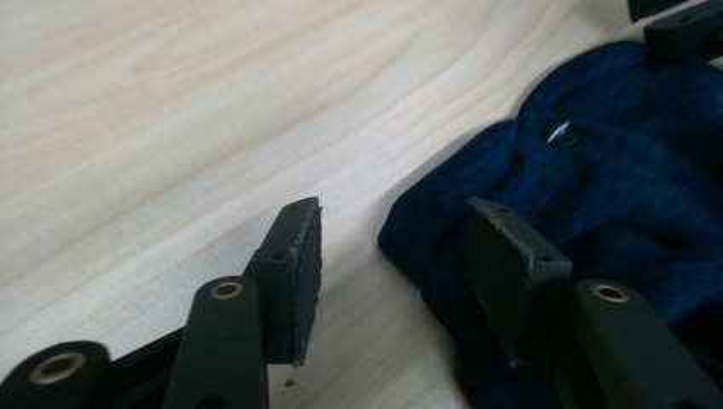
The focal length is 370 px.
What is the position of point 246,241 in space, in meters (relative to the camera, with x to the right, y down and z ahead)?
(-0.038, 0.012, 0.123)

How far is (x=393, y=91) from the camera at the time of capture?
156 millimetres

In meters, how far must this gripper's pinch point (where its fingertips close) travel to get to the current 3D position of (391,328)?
0.033

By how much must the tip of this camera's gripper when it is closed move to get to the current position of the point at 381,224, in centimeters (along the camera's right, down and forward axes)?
(-0.3, -0.1, 1.9)

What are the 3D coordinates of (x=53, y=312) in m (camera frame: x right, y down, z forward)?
(-0.089, 0.031, 0.107)

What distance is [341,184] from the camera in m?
0.136

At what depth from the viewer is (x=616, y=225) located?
3.83 inches

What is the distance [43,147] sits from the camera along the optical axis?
124mm

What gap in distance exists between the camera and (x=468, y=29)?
0.176 meters

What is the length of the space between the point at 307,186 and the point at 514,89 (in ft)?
0.343

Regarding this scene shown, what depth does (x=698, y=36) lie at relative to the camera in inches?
5.42

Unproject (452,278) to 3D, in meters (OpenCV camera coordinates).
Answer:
(0.024, 0.019, 0.097)

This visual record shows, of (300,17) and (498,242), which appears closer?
(498,242)

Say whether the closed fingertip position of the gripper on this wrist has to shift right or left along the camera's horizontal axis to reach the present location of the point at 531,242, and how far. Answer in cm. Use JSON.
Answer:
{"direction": "right", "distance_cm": 2.4}

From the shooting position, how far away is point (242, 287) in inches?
2.68

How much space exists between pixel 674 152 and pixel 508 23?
0.097m

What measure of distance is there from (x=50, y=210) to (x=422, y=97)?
5.48 inches

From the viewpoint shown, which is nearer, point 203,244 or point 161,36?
point 203,244

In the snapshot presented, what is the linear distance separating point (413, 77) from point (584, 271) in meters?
0.105

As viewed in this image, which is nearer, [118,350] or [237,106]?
[118,350]

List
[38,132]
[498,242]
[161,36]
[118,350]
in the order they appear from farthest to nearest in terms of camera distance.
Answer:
[161,36] > [38,132] > [118,350] > [498,242]

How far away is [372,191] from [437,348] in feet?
0.190

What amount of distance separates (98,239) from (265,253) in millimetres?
77

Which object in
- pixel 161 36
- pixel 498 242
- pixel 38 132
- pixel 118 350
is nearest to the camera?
pixel 498 242

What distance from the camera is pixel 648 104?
0.464ft

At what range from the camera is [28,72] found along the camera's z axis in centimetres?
13.4

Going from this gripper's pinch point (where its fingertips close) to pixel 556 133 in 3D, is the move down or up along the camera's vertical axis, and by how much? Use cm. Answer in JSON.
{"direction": "up", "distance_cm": 3.4}
